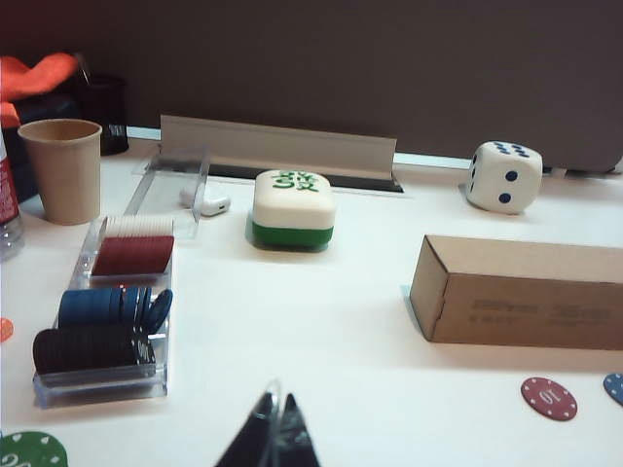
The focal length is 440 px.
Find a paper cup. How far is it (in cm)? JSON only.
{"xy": [60, 170], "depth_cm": 43.2}
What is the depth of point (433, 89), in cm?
70.4
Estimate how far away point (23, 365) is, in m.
0.30
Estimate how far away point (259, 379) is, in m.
0.31
